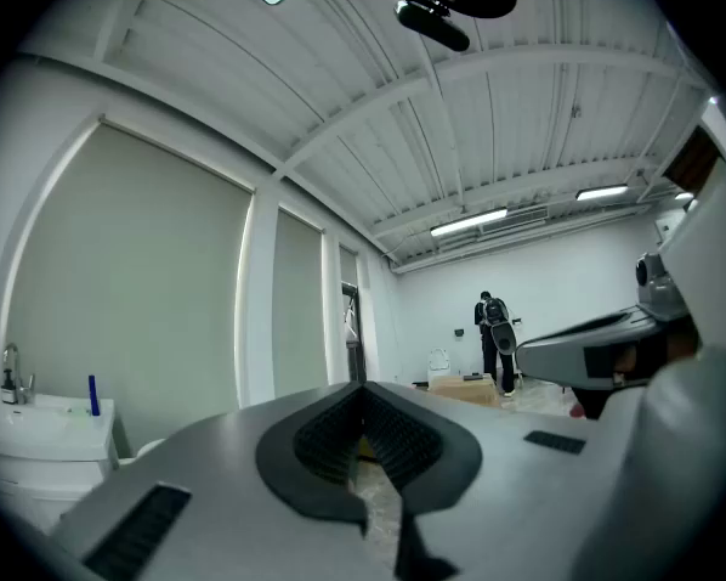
Q1. How far does the camera sit from point (310, 176)? Answer in meters. Tell me briefly.
A1. Its depth is about 1.78 meters.

Q2. How far does the camera sit from point (396, 130)? Answer in meters. Tell me briefly.
A2. Its depth is about 1.44 meters.

Q3. How far does the camera sit from point (213, 225)? Answer in meters. Tell me briefly.
A3. Its depth is about 1.18 meters.

Q4. How far does the camera sit from point (395, 275)? Answer in meters. Tell me briefly.
A4. Its depth is about 4.05 meters.

